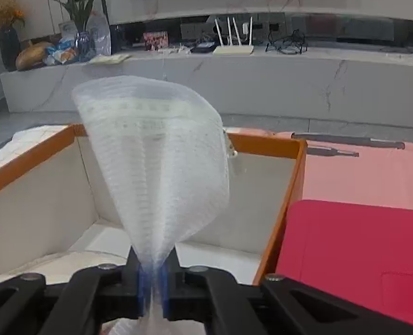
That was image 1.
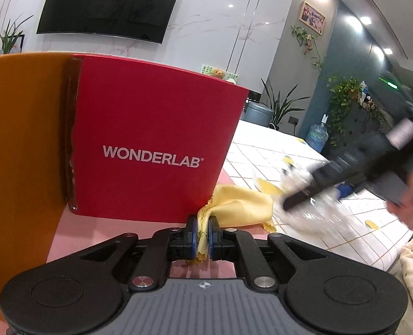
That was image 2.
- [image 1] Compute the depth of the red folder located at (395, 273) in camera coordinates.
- Approx. 12 cm.
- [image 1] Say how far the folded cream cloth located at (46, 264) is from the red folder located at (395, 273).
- Approx. 27 cm.
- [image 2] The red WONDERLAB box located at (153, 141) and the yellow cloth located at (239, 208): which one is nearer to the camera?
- The red WONDERLAB box.
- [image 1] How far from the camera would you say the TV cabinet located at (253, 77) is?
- Approx. 160 cm.
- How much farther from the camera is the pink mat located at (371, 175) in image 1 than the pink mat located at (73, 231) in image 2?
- 27 cm.
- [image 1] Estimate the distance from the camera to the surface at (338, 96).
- Approx. 151 cm.
